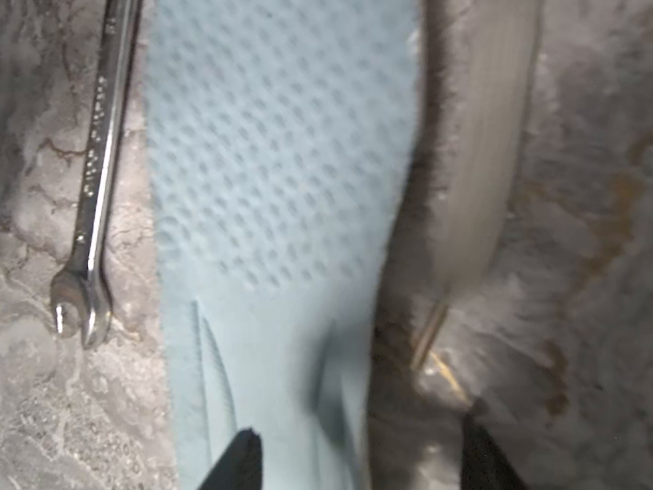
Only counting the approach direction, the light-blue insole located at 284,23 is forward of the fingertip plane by 45 millimetres.
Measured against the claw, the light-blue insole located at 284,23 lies left.
